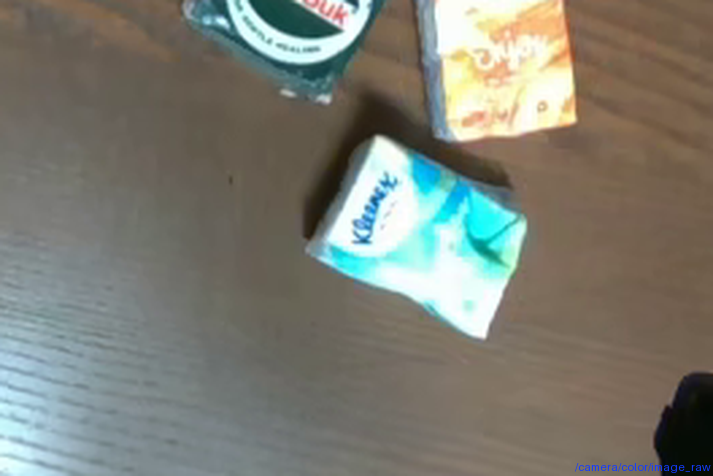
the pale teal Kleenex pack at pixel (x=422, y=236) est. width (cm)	5.1
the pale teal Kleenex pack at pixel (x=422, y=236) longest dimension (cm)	7.4
